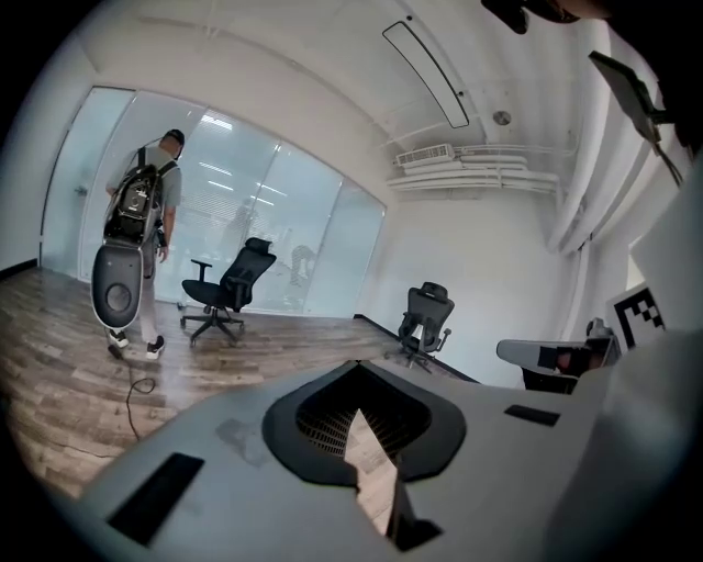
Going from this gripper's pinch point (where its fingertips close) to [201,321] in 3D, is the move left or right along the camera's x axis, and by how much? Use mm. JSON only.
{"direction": "left", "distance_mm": 1440}

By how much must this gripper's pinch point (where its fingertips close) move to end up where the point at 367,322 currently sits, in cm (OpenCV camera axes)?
(24.6, 76.0, 306.7)

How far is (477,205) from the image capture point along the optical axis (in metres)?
2.049

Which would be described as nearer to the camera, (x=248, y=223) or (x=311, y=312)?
(x=248, y=223)

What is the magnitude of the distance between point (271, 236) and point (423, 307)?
1.988 m

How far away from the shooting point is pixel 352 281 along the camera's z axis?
2919 mm

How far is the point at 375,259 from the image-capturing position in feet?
10.272

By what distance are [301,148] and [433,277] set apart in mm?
2627

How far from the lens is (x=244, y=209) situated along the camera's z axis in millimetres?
1644

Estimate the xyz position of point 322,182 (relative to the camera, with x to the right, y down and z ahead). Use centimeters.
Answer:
(-45.6, -139.8, 213.5)

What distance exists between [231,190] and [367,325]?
9.535ft

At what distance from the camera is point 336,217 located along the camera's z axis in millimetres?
2426

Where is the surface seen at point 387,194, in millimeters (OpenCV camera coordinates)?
(621, -1634, 2907)

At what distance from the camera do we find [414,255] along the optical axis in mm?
2712

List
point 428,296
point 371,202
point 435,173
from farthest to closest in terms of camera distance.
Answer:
point 371,202 > point 435,173 > point 428,296

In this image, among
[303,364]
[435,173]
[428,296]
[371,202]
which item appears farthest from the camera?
[371,202]

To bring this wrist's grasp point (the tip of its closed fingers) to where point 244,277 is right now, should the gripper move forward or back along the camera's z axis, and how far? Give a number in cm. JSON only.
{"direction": "forward", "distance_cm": 140.6}

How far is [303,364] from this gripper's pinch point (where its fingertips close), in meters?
1.557

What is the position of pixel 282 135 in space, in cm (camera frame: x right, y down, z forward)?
(-90.5, -184.1, 159.8)

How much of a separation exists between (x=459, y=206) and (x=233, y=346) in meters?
3.444

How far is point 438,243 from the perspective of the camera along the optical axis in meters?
2.433

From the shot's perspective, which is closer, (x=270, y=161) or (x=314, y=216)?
(x=270, y=161)

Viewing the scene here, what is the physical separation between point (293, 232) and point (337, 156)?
1325 mm

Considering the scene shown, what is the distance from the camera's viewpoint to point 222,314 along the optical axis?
1442 mm

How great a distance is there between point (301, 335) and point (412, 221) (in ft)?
8.653

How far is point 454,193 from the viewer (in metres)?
2.337
